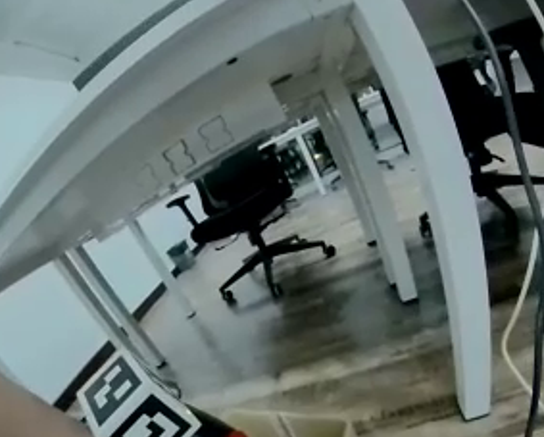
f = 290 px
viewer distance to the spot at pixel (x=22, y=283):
138.8 cm
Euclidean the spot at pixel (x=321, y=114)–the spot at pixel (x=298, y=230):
110.9 cm
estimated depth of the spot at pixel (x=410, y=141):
36.9 cm
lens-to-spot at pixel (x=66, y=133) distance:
35.6 cm
